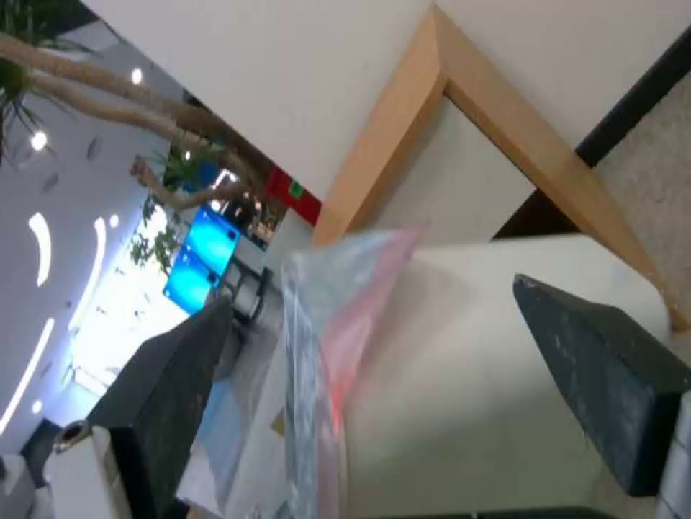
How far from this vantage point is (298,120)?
0.802 m

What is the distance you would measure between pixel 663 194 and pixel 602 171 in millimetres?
145

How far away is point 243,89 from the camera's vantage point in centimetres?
78.7

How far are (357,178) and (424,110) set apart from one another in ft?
0.634

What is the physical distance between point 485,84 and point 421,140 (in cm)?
16.3

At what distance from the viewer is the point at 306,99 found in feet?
2.546

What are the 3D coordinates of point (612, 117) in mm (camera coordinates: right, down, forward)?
(547, -223, 712)

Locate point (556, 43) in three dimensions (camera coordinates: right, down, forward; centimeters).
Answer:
(40.3, -31.5, 66.4)

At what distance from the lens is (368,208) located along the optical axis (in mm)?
462

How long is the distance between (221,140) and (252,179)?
153 mm

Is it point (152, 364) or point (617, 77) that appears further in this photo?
point (617, 77)

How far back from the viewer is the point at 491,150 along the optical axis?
417mm

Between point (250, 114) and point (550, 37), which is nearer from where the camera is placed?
point (550, 37)

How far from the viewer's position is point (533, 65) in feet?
2.253

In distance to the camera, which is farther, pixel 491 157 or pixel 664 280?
pixel 664 280

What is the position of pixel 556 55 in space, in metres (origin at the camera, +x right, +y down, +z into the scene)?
(0.408, -0.301, 0.673)

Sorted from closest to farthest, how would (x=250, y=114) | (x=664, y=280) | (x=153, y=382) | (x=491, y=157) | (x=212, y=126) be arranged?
(x=153, y=382) → (x=491, y=157) → (x=664, y=280) → (x=250, y=114) → (x=212, y=126)

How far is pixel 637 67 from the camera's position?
666mm

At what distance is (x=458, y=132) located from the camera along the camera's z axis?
40.9 cm

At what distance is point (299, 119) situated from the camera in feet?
2.632

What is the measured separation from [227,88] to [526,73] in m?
0.638

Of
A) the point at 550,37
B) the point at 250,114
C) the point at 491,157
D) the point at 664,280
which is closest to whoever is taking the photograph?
the point at 491,157

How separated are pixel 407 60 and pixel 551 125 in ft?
1.143
